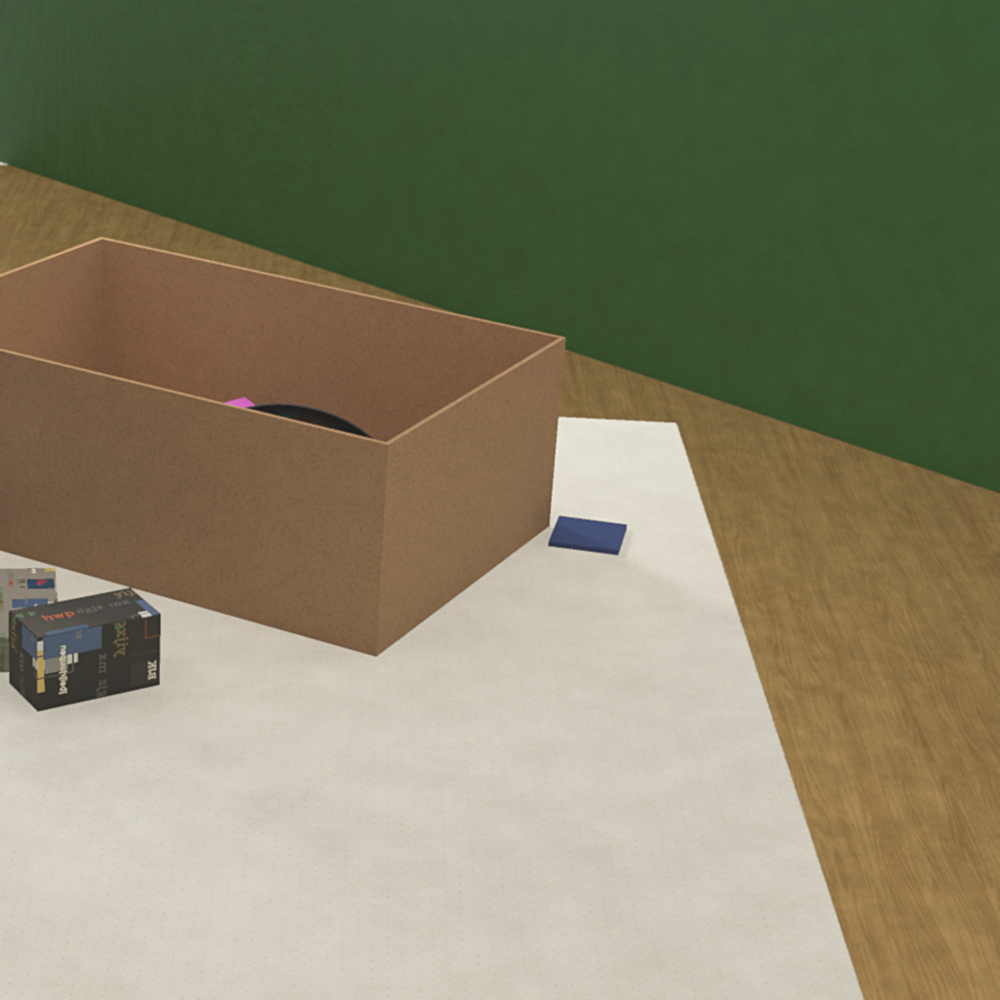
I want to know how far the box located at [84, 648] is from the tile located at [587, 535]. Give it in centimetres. approximately 66 centimeters
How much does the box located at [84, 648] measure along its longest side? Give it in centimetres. approximately 14 centimeters
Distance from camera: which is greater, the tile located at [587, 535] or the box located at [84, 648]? the tile
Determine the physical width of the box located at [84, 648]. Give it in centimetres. approximately 10 centimeters
